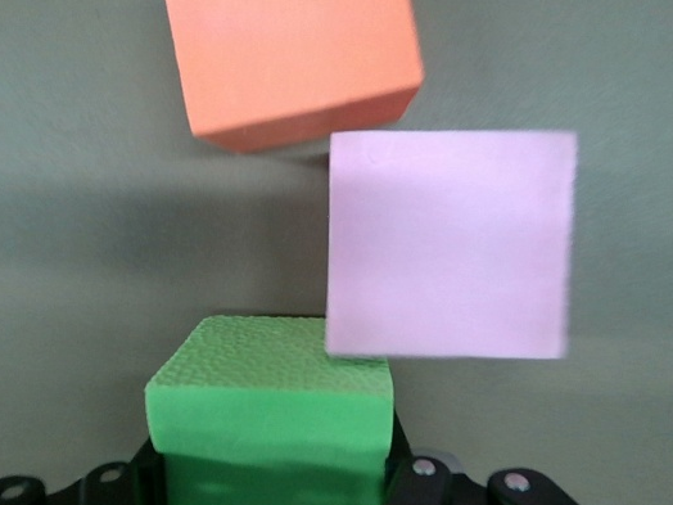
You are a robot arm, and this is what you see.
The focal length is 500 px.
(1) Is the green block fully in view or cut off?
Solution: It is cut off by the bottom edge of the photo.
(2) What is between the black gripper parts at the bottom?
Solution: The green block is between the black gripper parts.
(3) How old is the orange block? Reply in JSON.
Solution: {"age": null, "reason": "A photo can't show the block's age."}
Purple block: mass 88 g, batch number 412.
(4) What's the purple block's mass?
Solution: 88 g
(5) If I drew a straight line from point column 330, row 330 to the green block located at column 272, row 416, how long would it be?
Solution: 2.6 centimeters
